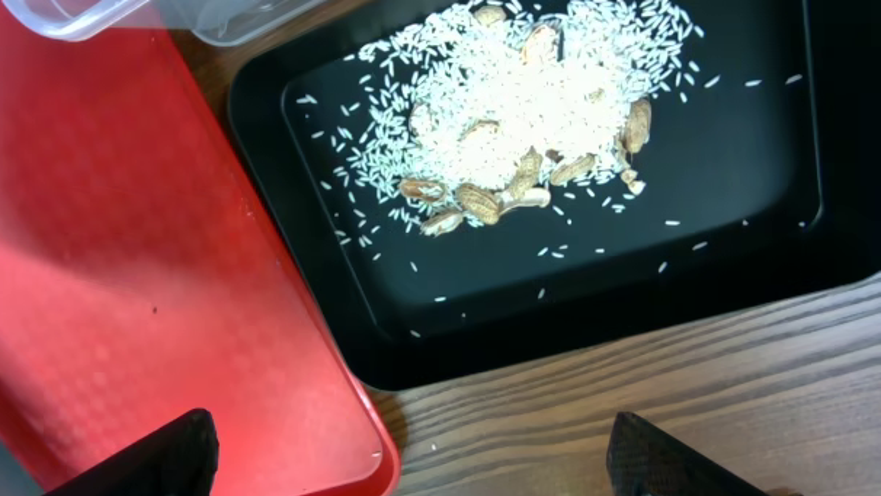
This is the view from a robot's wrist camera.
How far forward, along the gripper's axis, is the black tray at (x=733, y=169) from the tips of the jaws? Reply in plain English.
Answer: About 16.2 cm along the axis.
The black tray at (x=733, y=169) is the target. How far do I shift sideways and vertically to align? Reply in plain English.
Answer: Correction is 16.1 cm to the right and 1.5 cm up.
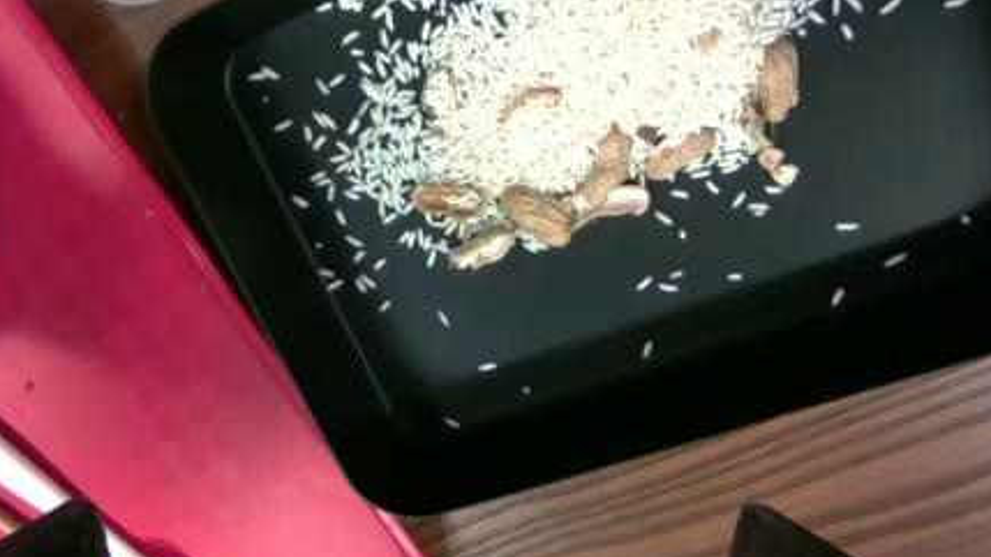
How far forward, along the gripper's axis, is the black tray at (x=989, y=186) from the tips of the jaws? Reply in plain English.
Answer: About 15.7 cm along the axis.
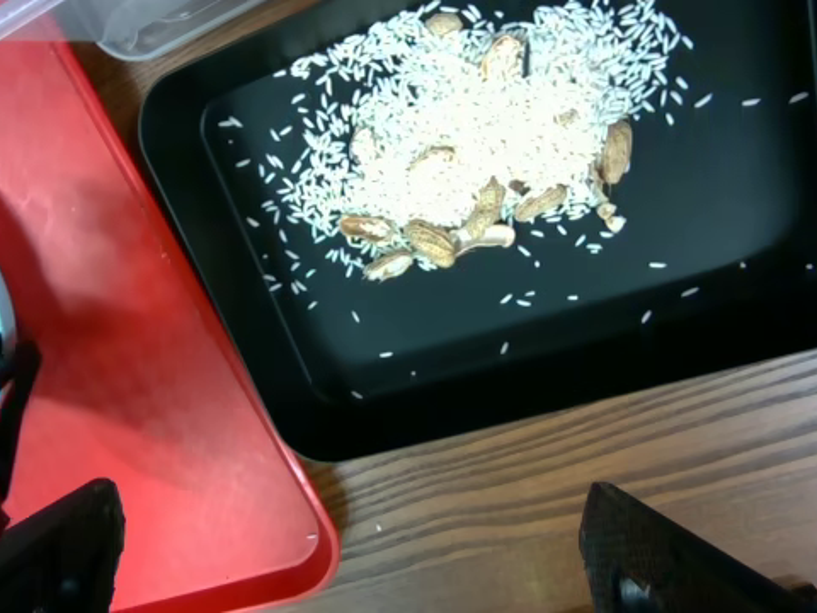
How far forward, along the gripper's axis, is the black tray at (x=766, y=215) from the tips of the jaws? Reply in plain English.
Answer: About 16.0 cm along the axis.
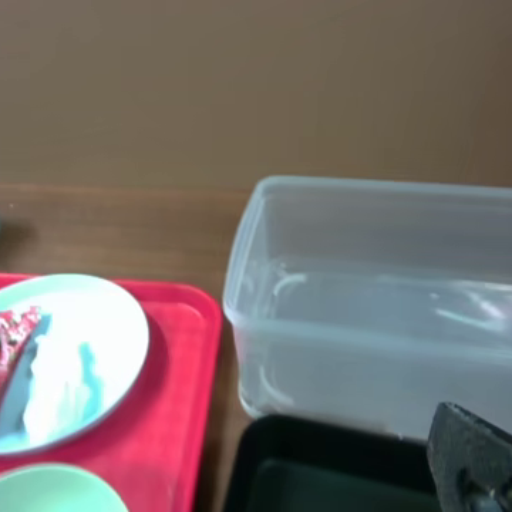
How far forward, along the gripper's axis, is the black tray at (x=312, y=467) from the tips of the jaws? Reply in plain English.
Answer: About 14.8 cm along the axis.
